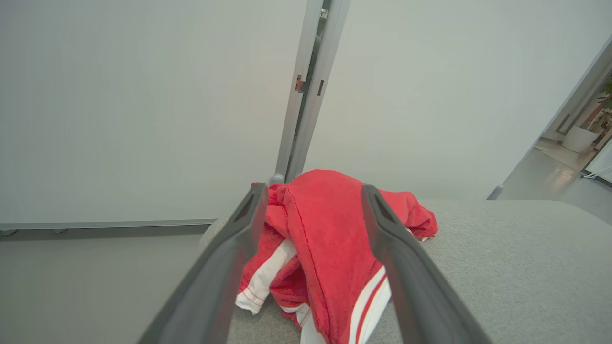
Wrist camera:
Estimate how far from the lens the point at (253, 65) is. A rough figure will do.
Its depth is about 19 in.
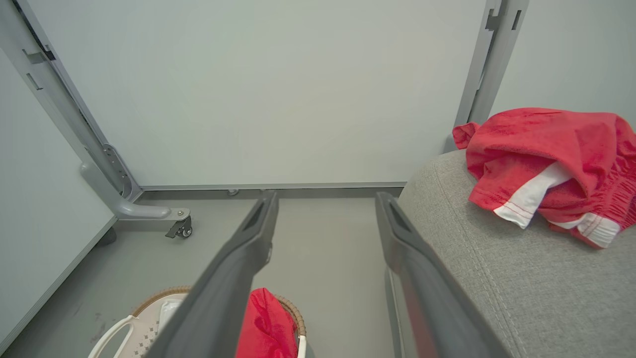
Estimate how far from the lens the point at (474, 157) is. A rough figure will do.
Its depth is about 12 in.
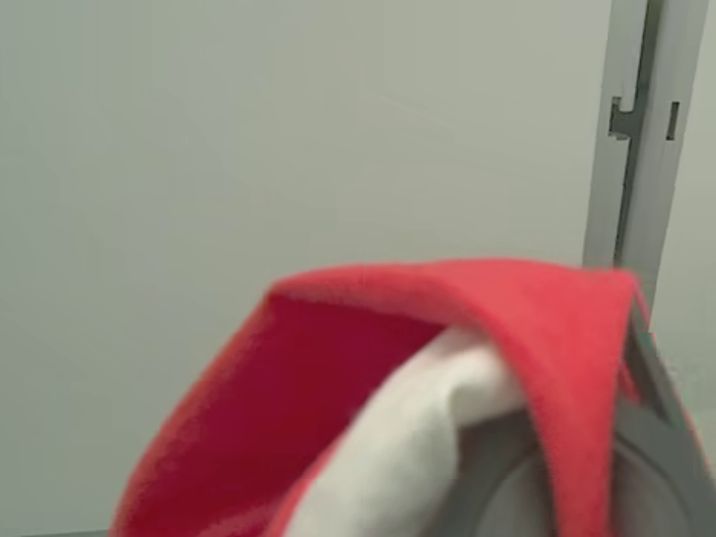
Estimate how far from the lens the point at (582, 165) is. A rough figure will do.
Its depth is about 25 in.
